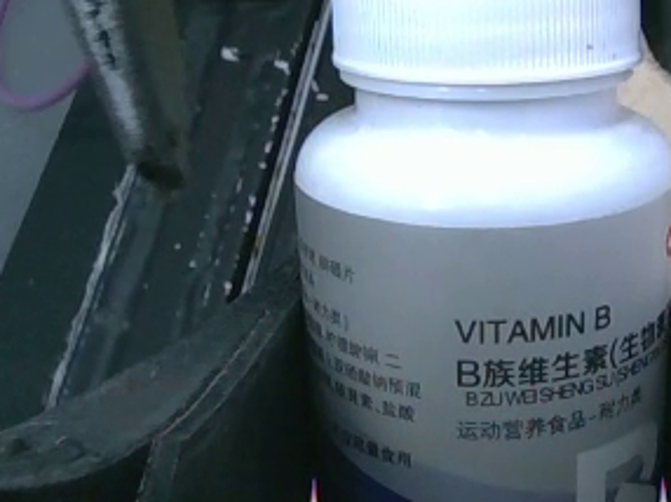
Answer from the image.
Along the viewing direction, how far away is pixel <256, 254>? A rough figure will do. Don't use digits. Four hundred eight millimetres
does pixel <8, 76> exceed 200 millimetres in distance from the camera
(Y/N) Y
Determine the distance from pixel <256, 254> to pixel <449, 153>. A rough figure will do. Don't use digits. Three hundred ten millimetres
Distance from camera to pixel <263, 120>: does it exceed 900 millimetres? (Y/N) N
